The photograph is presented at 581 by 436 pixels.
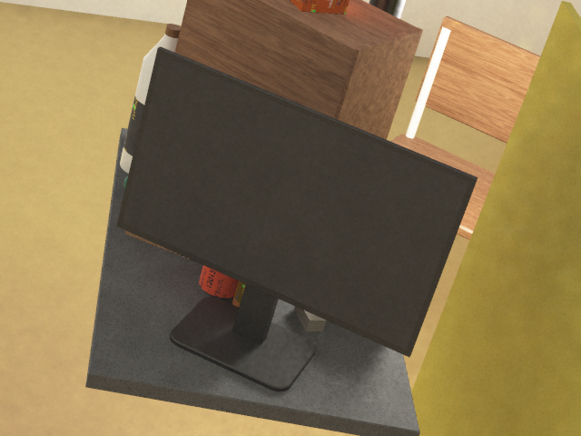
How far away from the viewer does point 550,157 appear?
8.493ft

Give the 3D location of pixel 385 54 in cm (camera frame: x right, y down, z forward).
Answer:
(16.6, -28.6, 229.7)

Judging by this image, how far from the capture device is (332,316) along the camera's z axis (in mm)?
2125

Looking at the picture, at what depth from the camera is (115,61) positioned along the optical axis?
504.3cm

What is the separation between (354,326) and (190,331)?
280 mm

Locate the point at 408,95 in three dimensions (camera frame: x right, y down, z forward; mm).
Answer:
(493, -512, 5516)

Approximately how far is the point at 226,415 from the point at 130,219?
1.265 meters

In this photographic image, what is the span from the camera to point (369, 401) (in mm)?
2169

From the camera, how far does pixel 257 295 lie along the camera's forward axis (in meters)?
2.175

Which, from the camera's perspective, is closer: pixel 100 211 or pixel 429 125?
pixel 100 211

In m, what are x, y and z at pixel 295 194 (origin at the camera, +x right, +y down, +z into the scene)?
(0.008, -0.036, 2.065)

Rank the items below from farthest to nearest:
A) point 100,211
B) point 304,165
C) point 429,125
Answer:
point 429,125 > point 100,211 > point 304,165

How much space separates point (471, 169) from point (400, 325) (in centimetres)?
189.2

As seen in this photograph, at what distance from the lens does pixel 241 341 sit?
2.203 m

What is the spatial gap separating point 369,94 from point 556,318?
0.535 meters

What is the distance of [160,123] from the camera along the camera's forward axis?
6.906ft

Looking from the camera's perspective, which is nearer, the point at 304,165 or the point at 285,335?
the point at 304,165

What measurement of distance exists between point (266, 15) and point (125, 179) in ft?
1.521

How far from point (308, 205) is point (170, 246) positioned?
10.56 inches

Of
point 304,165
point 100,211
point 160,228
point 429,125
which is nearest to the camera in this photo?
point 304,165

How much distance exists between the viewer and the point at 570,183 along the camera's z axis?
8.068 ft

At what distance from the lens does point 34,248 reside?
378.4cm
